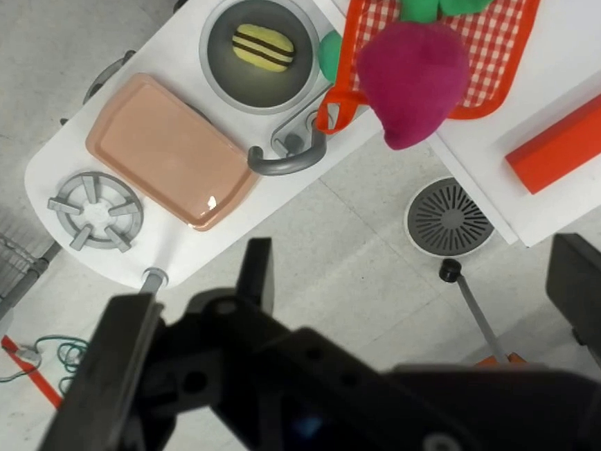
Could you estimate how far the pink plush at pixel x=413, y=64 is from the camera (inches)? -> 10.4 inches
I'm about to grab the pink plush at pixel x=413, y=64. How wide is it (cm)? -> 5.8 centimetres
